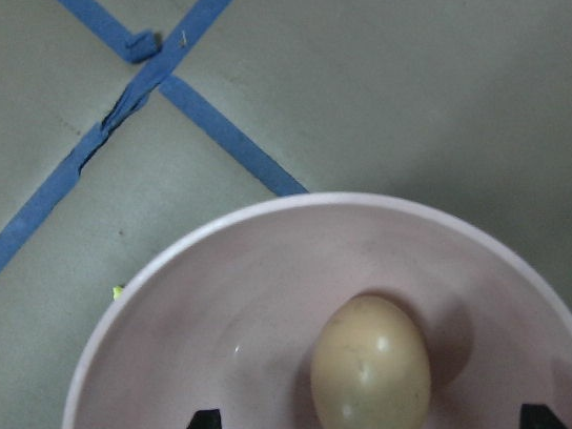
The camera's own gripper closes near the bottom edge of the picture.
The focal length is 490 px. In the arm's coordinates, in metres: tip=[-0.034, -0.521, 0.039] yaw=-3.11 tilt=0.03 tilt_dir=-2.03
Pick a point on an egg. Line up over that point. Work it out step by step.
Egg: at (370, 362)
Going straight down, the gripper lands at: (367, 420)
Gap right in the picture ≈ 0.002 m
Gap up in the picture ≈ 0.020 m
Picture right, in the arm's axes = (cos(yaw), sin(yaw)) = (cos(-3.11), sin(-3.11)) = (-1.000, -0.032)
Picture up, in the arm's axes = (-sin(yaw), cos(yaw)) = (0.032, -1.000)
Move = gap right × picture right + gap up × picture up = 0.002 × (-1.000, -0.032) + 0.020 × (0.032, -1.000) = (-0.001, -0.020) m
Goal = tip + move = (-0.034, -0.521) + (-0.001, -0.020) = (-0.035, -0.541) m
Distance to move = √((-0.001)² + (-0.020)²) = 0.02002 m
Lined up before moving (within 0.02 m)? 0.02002 ≥ 0.02, so no
